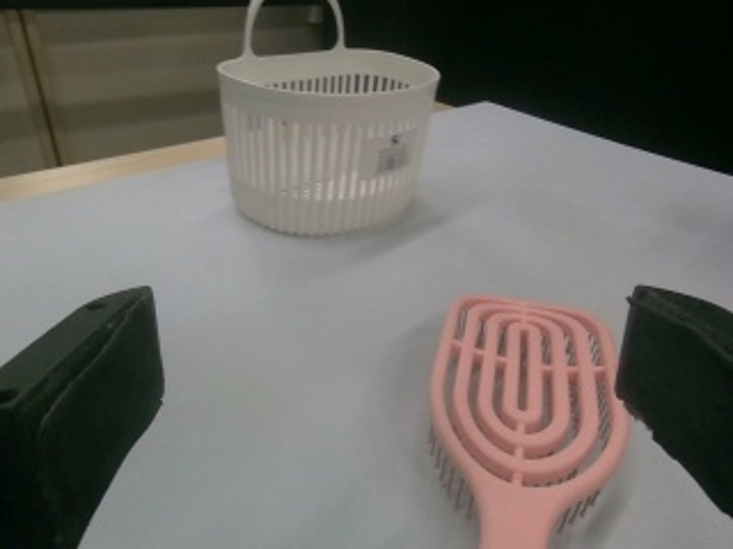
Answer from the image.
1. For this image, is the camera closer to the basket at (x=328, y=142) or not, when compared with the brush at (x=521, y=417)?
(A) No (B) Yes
(A) No
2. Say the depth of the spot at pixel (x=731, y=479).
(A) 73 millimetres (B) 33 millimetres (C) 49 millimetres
(A) 73 millimetres
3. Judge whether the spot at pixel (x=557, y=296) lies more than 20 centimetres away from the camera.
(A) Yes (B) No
(A) Yes
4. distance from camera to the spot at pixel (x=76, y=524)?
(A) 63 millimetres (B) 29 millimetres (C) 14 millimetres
(A) 63 millimetres
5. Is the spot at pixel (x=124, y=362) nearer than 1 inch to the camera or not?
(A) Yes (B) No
(B) No
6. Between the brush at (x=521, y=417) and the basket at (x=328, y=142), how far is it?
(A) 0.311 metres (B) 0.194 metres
(B) 0.194 metres
